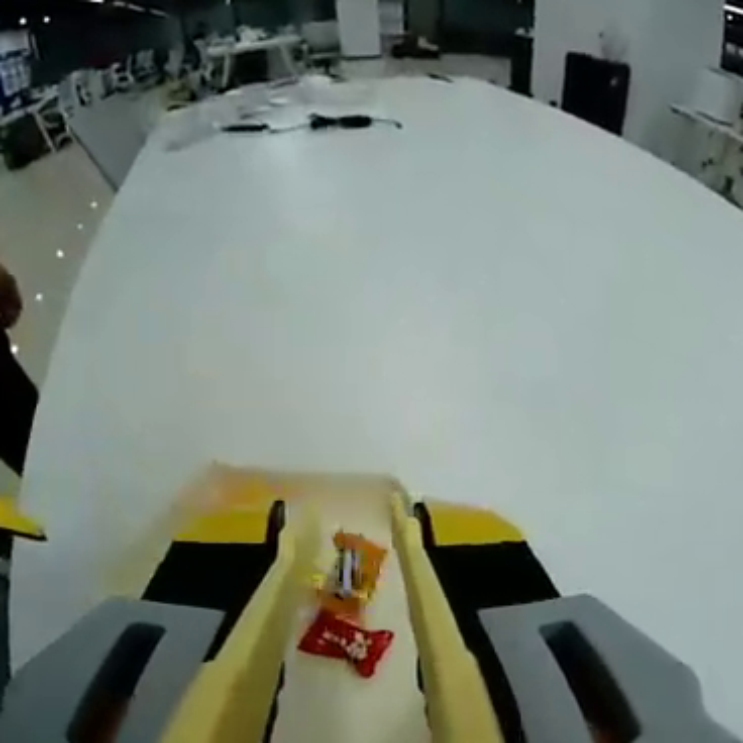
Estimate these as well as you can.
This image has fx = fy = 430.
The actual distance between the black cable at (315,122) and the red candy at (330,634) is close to 93.6 cm.
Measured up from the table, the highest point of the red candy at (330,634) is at 2.0 cm.
